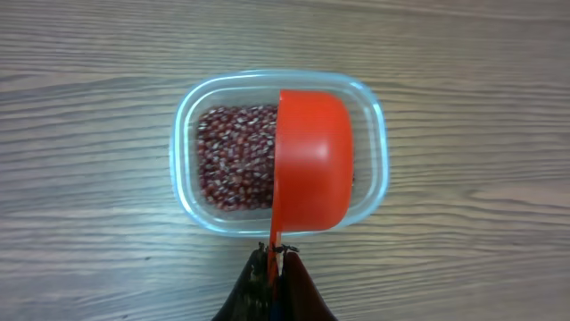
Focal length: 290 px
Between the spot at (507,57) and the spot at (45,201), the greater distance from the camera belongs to the spot at (507,57).
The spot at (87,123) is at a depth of 253 millimetres.
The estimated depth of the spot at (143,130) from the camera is 261 millimetres.
